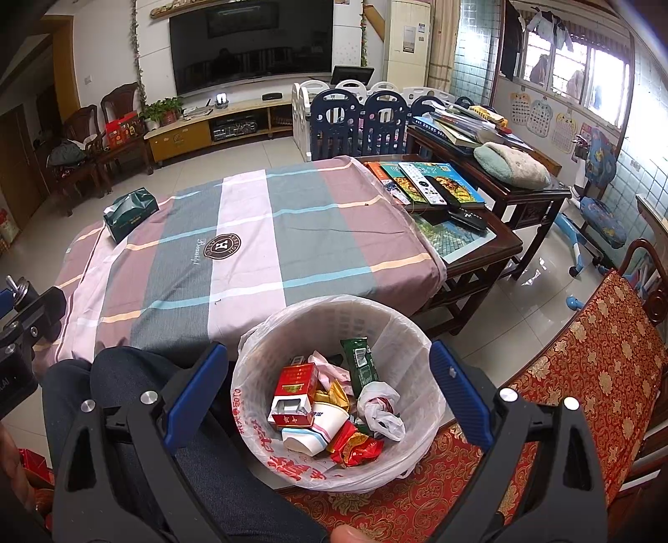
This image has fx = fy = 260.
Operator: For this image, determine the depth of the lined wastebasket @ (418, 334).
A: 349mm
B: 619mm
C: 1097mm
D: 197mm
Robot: A
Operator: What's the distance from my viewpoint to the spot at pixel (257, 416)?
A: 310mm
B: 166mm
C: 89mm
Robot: A
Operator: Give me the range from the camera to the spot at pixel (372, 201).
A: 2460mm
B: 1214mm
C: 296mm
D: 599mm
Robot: D
